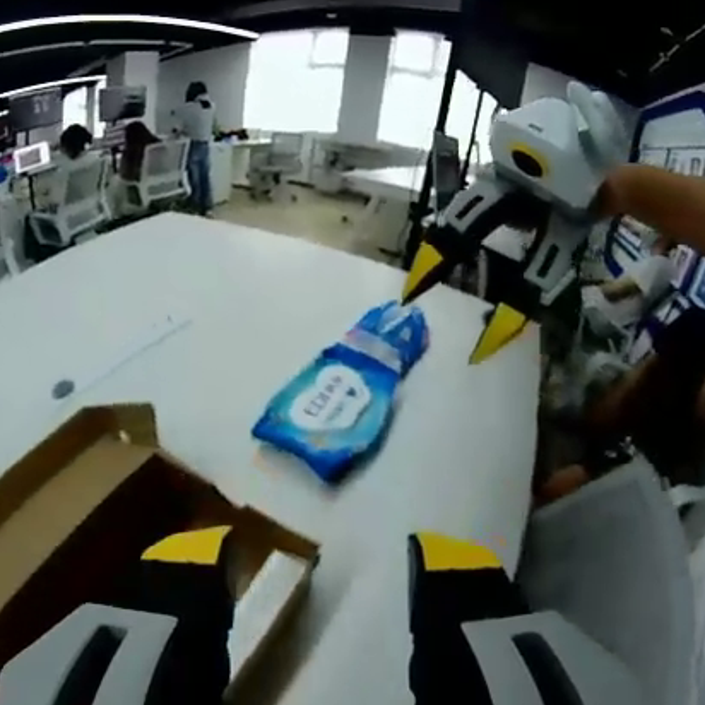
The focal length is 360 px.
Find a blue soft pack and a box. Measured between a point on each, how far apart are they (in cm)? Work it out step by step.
Blue soft pack: at (329, 416), depth ~ 39.6 cm
Box: at (43, 545), depth ~ 19.2 cm
Gap in the image plane ~ 23.7 cm
Depth gap = 39.6 - 19.2 = 20.4 cm
Straight-line distance = sqrt(gap in the image plane**2 + depth gap**2) = sqrt(23.7**2 + 20.4**2) = 31.3 cm
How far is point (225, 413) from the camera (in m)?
0.431
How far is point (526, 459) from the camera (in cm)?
41.4
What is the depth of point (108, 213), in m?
2.152
